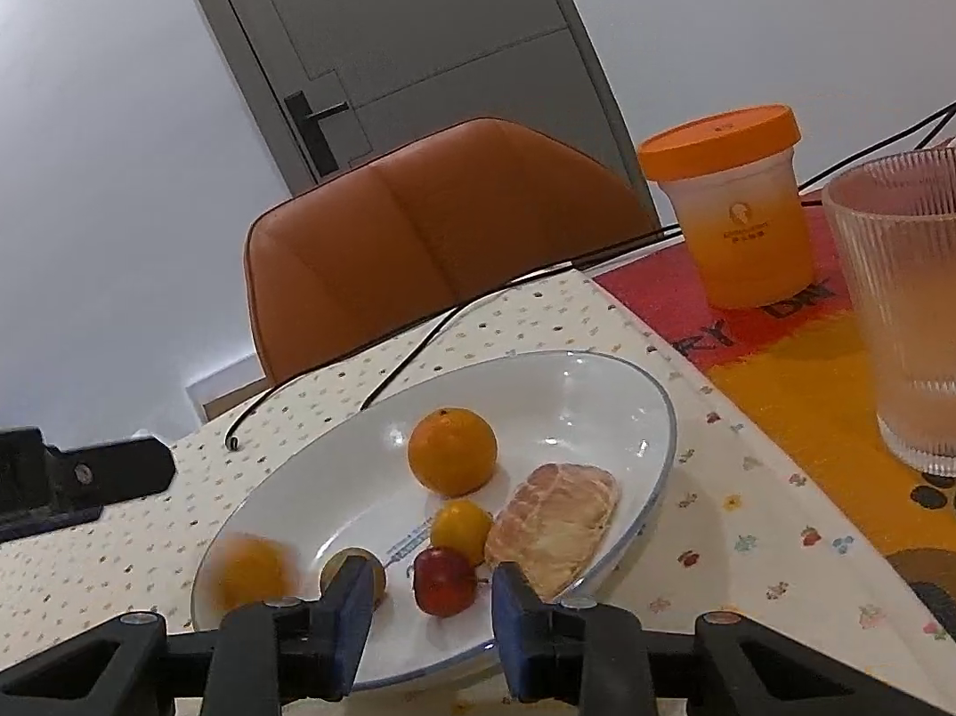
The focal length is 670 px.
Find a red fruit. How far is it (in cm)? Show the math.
Pixel: (445, 577)
Edges: (445, 548), (445, 617)
Apparent size = 617 - 548 = 69 px
True size ~ 2.5 cm
Depth = focal length * true size / apparent size = 670 * 2.5 / 69 = 24.3 cm
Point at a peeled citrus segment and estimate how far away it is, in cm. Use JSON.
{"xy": [551, 530], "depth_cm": 23.2}
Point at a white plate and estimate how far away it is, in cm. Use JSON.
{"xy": [642, 397], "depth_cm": 25.5}
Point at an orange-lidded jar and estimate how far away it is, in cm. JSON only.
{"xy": [735, 220], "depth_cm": 33.8}
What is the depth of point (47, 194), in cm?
159.5
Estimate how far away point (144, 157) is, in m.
1.592
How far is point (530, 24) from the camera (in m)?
1.514
